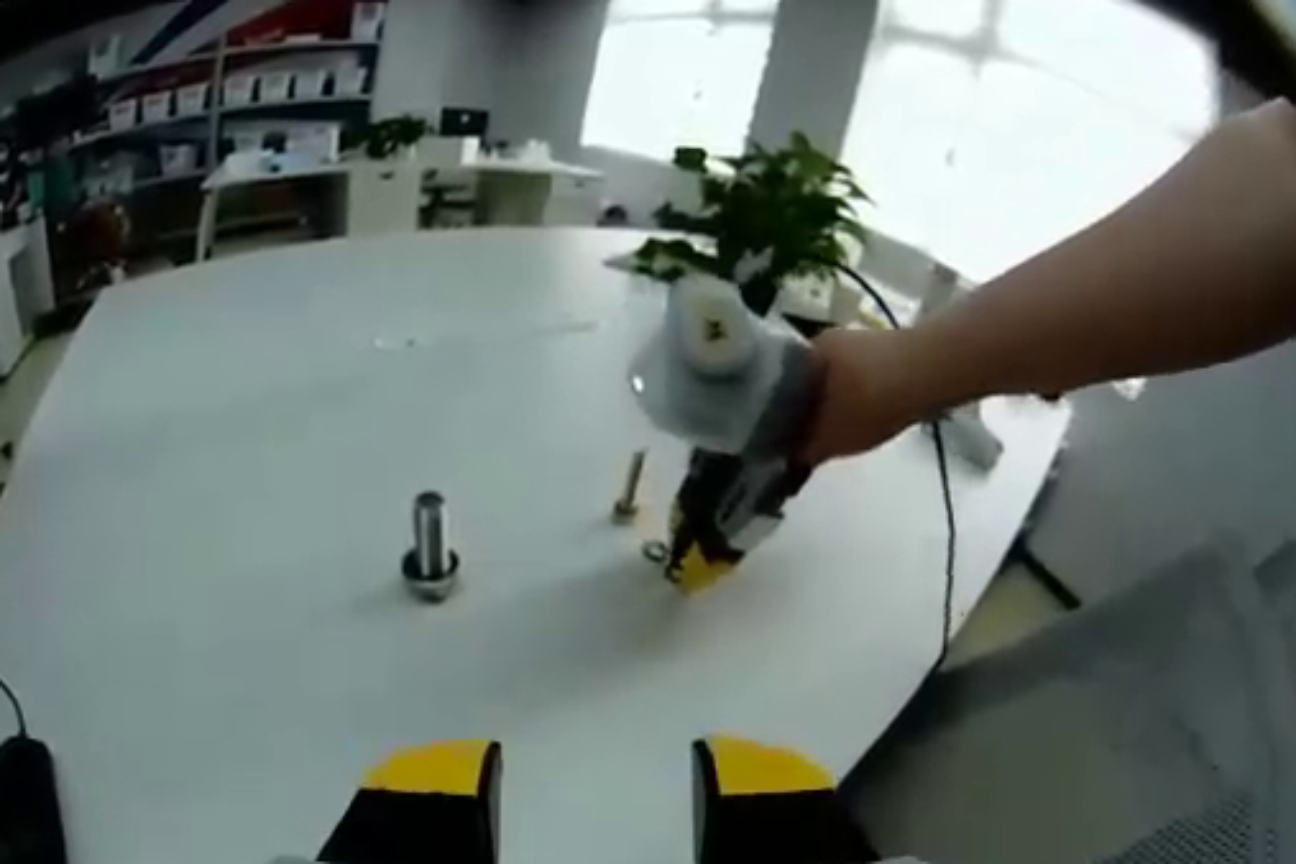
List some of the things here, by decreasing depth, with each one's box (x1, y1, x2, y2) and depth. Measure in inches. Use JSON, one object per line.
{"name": "white desk", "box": [194, 153, 603, 261], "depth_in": 126.9}
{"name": "black computer monitor", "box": [440, 107, 488, 138], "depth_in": 114.8}
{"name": "green potted plant", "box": [348, 115, 432, 161], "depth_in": 99.7}
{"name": "green potted plant", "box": [631, 133, 869, 314], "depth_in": 33.0}
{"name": "silver metal bolt", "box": [412, 491, 450, 580], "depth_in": 11.1}

